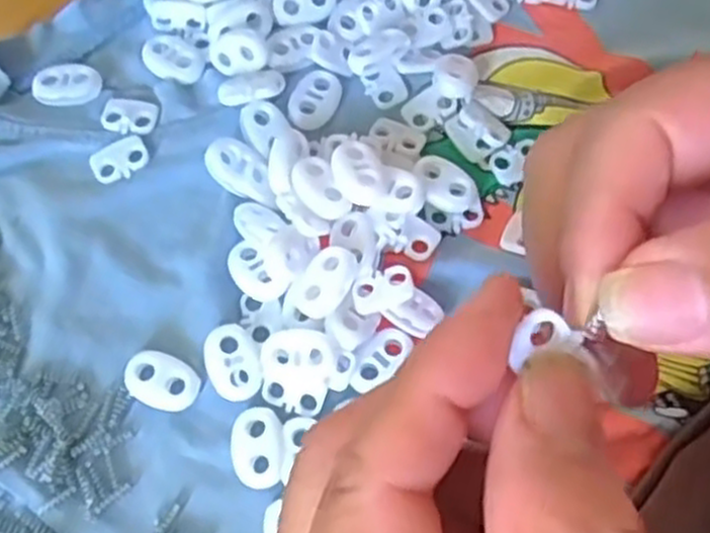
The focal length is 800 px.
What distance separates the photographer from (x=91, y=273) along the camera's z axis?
249 mm

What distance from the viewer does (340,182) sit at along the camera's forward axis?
0.797 feet

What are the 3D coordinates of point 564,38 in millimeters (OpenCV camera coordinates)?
(74, -81, 284)

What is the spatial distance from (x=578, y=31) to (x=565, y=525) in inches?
8.36

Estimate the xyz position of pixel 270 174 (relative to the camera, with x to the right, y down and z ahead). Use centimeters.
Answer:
(-2.7, -2.9, 25.3)

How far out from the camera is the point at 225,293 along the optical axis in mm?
244

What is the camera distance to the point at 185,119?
0.268 m

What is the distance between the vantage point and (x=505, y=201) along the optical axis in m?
0.262

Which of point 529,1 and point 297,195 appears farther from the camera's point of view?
point 529,1

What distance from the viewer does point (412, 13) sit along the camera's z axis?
0.925 feet

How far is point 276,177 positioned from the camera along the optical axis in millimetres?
252

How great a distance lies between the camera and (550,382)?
0.432 feet

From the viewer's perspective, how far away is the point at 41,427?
23.1cm

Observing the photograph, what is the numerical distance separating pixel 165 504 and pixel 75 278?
7.5 cm

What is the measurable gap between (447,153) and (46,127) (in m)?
0.133

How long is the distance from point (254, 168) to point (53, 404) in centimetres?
9.2

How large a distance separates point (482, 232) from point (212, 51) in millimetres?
110

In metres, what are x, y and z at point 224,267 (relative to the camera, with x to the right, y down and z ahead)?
(-0.040, 0.000, 0.248)

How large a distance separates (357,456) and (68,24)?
0.221m

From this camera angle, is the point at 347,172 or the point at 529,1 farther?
the point at 529,1
